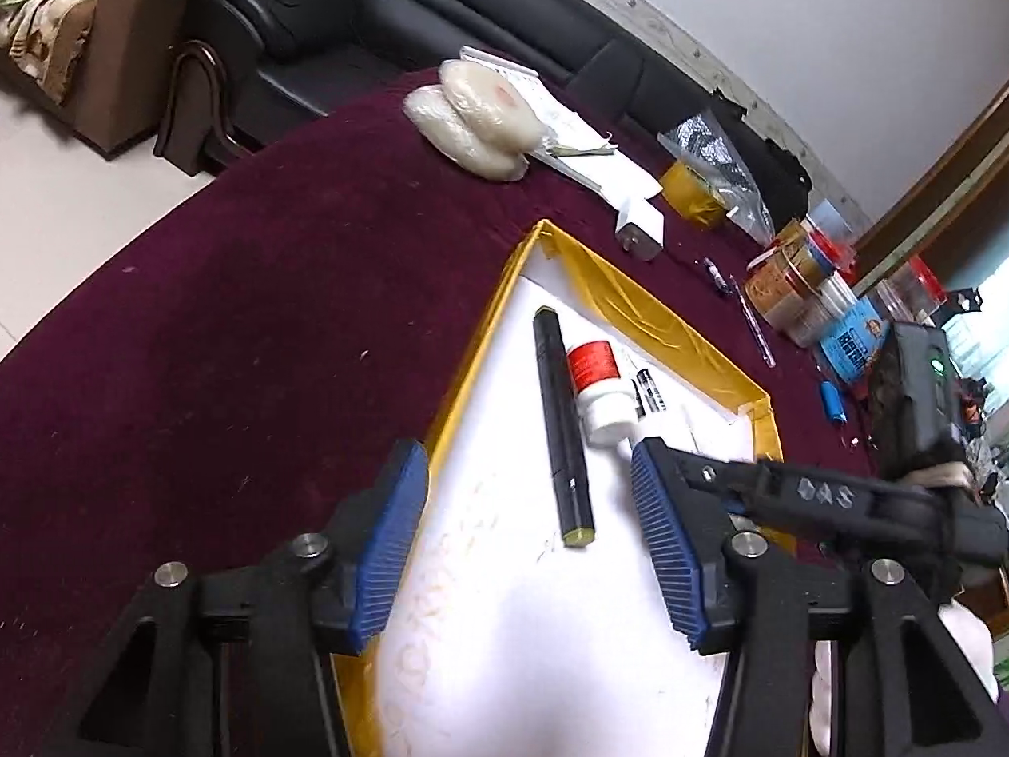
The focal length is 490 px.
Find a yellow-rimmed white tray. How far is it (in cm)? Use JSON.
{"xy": [609, 286], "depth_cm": 32.3}
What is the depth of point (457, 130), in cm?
35.4
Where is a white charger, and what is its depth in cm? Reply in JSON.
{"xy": [641, 234], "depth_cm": 45.5}
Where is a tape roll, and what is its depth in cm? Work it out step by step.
Pixel: (693, 194)
Opposite edges: (664, 172), (717, 225)
Span in the image = sqrt((717 - 664)**2 + (225 - 172)**2) = 75 px
True span ~ 10.6 cm
Depth = focal length * true span / span in the image = 490 * 10.6 / 75 = 69.3 cm
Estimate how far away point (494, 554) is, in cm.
18.7
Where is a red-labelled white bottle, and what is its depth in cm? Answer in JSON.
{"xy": [597, 386], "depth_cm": 25.6}
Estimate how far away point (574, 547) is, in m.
0.212
